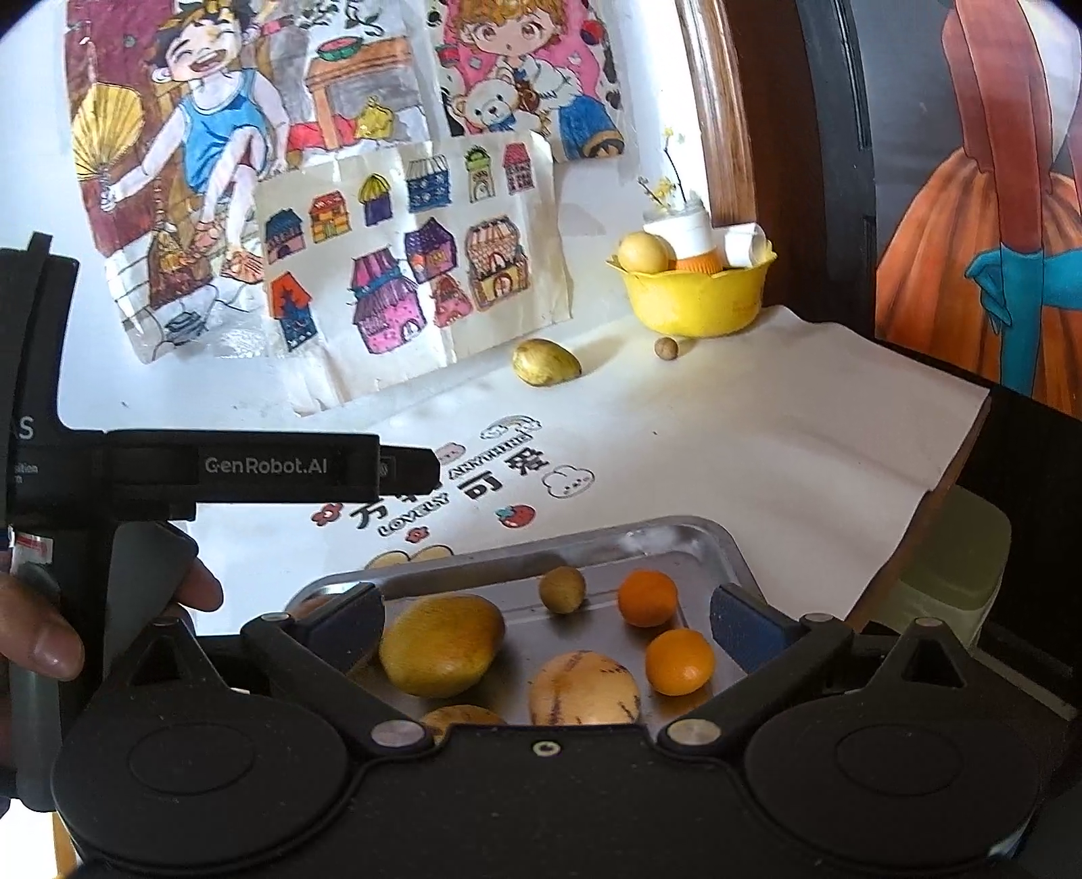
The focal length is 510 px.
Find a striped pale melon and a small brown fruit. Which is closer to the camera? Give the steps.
Striped pale melon: at (582, 688), depth ≈ 20.0 cm
Small brown fruit: at (561, 589), depth ≈ 29.0 cm
Depths: 20.0 < 29.0
Closer to the camera: striped pale melon
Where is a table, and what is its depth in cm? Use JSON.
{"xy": [777, 379], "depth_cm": 48.4}
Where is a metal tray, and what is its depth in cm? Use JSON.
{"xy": [704, 533], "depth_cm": 31.1}
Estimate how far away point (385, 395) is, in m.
0.555
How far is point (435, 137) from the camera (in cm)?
46.4
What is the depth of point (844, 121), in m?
0.547
